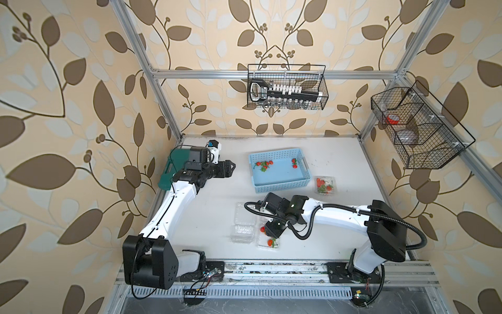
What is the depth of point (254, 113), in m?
1.14
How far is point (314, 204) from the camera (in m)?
0.56
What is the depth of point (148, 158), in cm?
97.5
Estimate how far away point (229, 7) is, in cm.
75.2
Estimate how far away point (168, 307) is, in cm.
69.0
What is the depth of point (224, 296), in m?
0.71
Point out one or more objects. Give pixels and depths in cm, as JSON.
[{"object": "red tape roll", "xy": [393, 119], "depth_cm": 82.8}, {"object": "black white tool set", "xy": [273, 96], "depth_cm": 88.0}, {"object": "aluminium frame post", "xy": [119, 6], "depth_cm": 73.0}]
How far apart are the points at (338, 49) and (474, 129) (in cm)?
57.5
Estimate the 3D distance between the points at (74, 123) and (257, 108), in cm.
79.1
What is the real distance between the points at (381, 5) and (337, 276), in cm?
105.9
